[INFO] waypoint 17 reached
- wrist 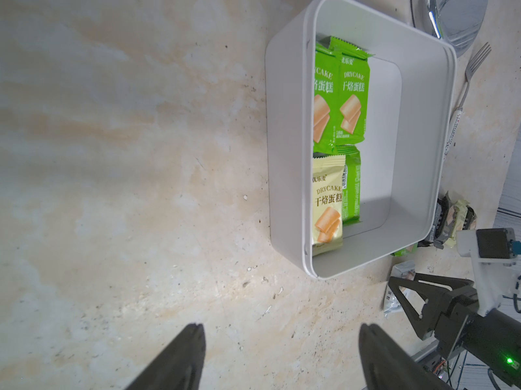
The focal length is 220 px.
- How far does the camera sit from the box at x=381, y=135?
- about 250 mm
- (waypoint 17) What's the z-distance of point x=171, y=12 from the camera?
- about 145 mm
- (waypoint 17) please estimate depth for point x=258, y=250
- about 203 mm
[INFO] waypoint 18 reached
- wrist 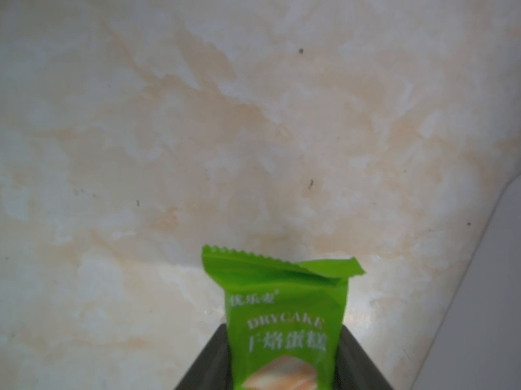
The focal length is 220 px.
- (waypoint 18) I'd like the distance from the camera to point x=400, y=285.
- about 114 mm
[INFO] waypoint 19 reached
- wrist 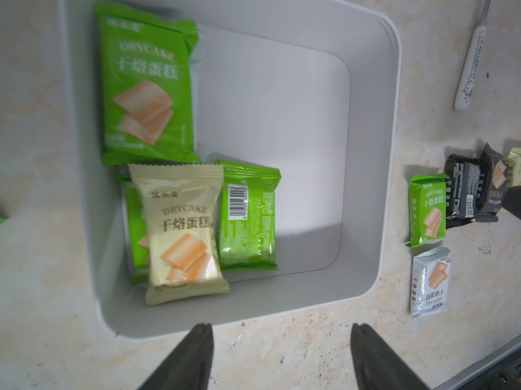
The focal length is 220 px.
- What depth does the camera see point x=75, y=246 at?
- about 156 mm
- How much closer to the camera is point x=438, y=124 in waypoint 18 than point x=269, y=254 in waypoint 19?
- 77 mm
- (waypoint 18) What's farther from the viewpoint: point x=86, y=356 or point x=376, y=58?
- point x=86, y=356
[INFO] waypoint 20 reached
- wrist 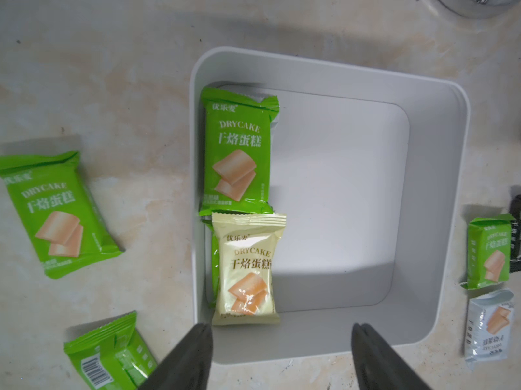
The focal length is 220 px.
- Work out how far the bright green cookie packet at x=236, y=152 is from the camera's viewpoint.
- about 149 mm
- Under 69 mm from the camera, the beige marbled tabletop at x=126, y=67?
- nope
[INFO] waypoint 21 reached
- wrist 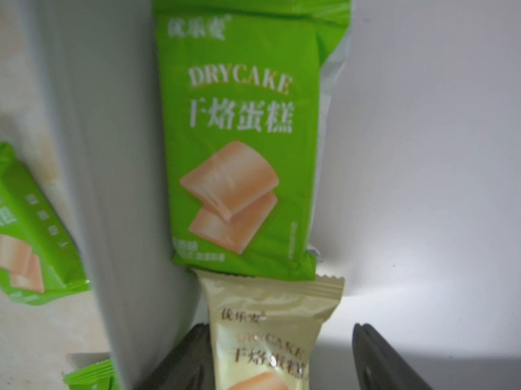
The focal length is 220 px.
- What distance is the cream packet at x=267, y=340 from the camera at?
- about 73 mm
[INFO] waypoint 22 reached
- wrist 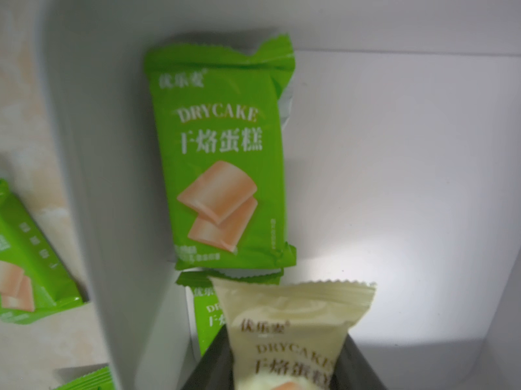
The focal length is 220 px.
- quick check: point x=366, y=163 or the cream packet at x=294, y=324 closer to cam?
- the cream packet at x=294, y=324
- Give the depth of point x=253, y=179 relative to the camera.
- about 76 mm
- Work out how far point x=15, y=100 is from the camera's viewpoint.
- about 109 mm
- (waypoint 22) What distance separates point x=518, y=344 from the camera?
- about 105 mm
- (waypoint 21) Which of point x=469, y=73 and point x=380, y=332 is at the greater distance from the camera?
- point x=380, y=332
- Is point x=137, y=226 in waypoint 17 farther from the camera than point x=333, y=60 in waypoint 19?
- nope
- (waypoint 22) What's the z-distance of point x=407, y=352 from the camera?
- about 125 mm
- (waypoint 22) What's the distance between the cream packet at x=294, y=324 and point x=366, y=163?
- about 73 mm
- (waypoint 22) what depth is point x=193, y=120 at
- about 73 mm
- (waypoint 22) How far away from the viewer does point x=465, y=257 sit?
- about 106 mm
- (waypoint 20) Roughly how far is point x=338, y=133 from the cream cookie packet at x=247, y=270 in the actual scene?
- about 130 mm
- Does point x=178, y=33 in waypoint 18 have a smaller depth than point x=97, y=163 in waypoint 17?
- yep
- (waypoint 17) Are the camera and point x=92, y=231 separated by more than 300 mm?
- nope
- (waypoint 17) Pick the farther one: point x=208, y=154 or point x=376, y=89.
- point x=376, y=89
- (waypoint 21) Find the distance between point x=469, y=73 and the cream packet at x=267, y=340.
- about 108 mm
